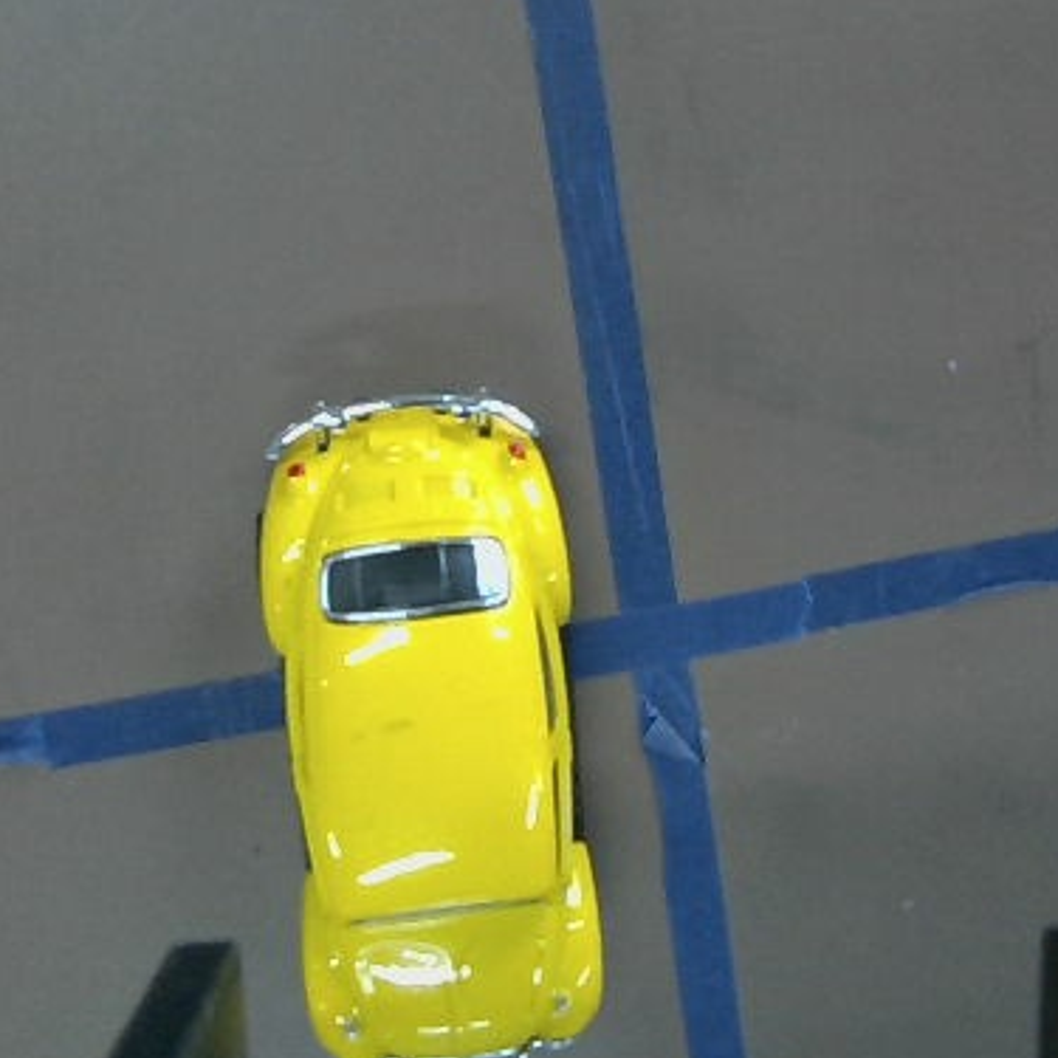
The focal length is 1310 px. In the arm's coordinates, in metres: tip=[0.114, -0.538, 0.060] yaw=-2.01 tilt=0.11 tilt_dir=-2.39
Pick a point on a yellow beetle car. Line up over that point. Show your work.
Yellow beetle car: at (413, 548)
Spot straight below the gripper: (590, 836)
Offset right in the image ~ -0.025 m
Offset up in the image ~ 0.046 m
Image right, in the arm's axes = (cos(yaw), sin(yaw)) = (cos(-2.01), sin(-2.01)) = (-0.425, -0.905)
Image up, in the arm's axes = (-sin(yaw), cos(yaw)) = (0.905, -0.425)
Move = offset right * image right + offset up * image up = -0.025 * (-0.425, -0.905) + 0.046 * (0.905, -0.425) = (0.052, 0.003) m
New position = tip + move = (0.114, -0.538) + (0.052, 0.003) = (0.166, -0.535) m
Length of the move = sqrt(0.052**2 + 0.003**2) = 0.052 m
Lined up before moving (within 0.02 m)? 0.052 >= 0.02, so no
